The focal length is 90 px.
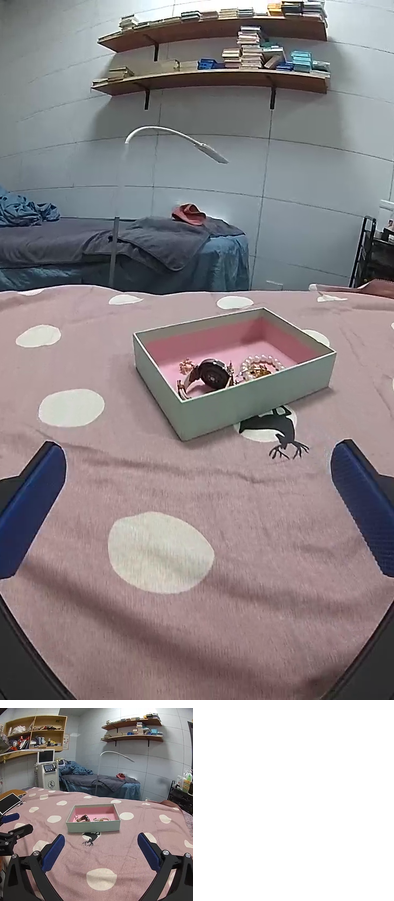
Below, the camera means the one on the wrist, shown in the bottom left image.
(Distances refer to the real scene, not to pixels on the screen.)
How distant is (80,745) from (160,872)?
10.143ft

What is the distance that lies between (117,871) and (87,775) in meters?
1.90

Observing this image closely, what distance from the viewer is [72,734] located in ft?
7.55

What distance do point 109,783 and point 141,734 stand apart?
942 mm

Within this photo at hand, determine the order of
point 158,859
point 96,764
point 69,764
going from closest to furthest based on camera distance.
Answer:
1. point 158,859
2. point 69,764
3. point 96,764

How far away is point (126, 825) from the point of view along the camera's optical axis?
0.35m

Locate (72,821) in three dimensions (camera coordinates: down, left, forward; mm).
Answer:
(73, 106, 389)

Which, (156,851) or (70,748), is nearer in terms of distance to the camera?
(156,851)

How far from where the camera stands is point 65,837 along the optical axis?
0.30 m

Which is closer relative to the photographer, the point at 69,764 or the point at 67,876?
the point at 67,876

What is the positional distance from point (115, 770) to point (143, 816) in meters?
1.51

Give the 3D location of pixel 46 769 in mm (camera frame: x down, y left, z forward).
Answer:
(-600, 860, 1313)

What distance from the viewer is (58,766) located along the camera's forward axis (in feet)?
4.74

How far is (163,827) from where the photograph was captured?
294mm

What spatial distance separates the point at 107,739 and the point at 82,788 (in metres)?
1.11

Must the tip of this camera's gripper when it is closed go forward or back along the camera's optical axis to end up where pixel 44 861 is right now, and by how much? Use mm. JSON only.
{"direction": "back", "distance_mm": 68}

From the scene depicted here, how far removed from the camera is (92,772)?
199.1 cm

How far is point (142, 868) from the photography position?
161 millimetres

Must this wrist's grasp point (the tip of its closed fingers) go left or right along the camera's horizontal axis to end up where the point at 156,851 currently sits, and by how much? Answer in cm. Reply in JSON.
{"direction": "right", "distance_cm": 4.9}

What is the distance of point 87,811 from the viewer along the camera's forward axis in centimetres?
45.8

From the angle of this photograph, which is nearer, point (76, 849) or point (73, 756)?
point (76, 849)

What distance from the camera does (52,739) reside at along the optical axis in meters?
1.41

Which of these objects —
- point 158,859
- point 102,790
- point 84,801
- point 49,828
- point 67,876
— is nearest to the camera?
point 158,859

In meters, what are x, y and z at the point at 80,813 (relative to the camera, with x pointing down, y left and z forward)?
(0.042, 0.081, 0.459)

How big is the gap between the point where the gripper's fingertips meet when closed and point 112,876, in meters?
0.12

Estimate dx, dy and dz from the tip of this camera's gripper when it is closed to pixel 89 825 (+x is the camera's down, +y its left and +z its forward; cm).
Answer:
(3.1, 3.4, 18.9)

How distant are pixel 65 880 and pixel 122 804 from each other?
1.599ft
